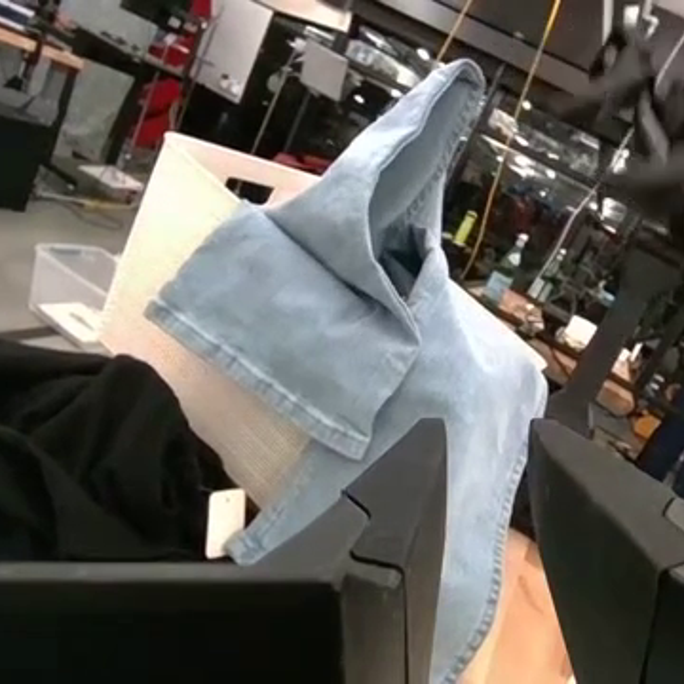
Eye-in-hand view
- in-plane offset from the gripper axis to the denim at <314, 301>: 9.9 cm left, then 7.2 cm down
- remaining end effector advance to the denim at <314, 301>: 36.2 cm
